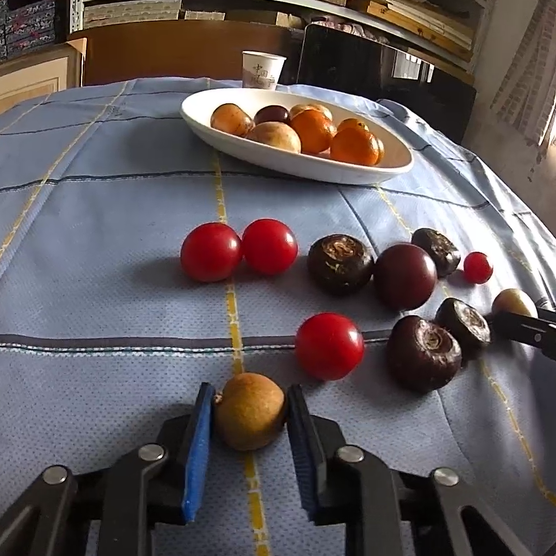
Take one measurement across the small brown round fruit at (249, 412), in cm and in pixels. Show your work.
Real span: about 3.0 cm
Endpoints: (246, 452), (253, 372)
Apparent span = sqrt((253 - 246)^2 + (452 - 372)^2) = 80 px
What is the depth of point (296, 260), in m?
0.191
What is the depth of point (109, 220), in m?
0.194
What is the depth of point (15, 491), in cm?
8.7
